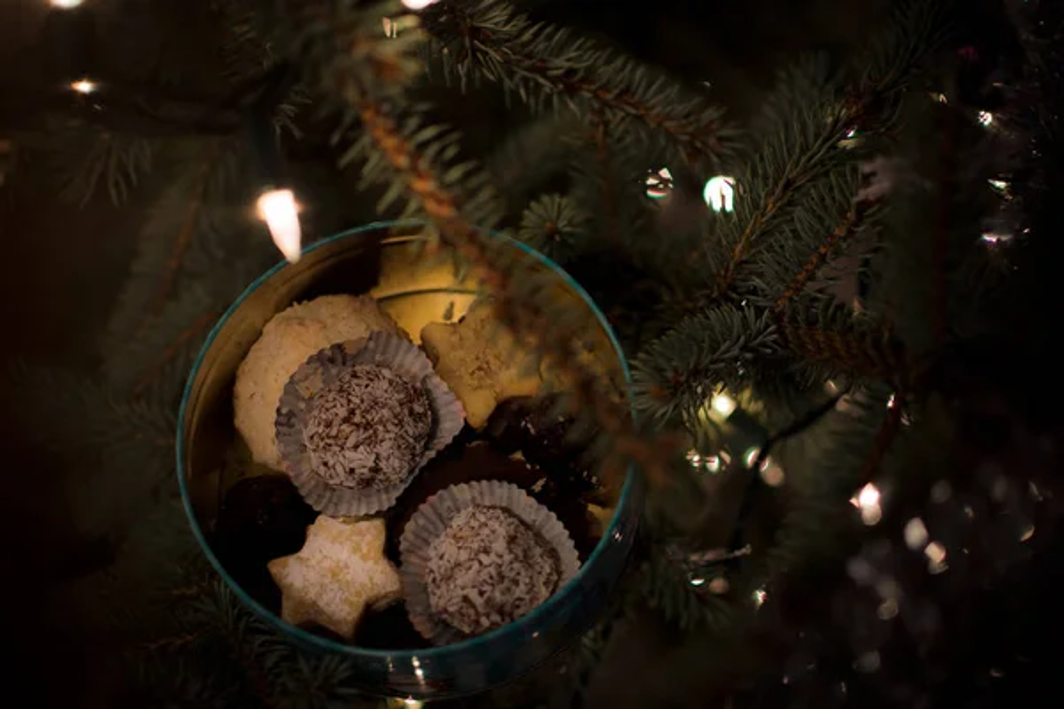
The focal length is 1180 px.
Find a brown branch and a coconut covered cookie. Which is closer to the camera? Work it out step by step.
Brown branch: pixel (515, 300), depth ≈ 29.6 cm
Coconut covered cookie: pixel (289, 357), depth ≈ 37.4 cm
Comparison: 29.6 < 37.4
Closer to the camera: brown branch
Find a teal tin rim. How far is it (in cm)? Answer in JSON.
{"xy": [362, 651], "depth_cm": 32.2}
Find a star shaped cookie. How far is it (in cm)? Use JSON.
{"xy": [336, 575], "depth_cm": 34.5}
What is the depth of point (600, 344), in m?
0.359
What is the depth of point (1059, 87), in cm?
35.1
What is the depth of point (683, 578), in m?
0.449
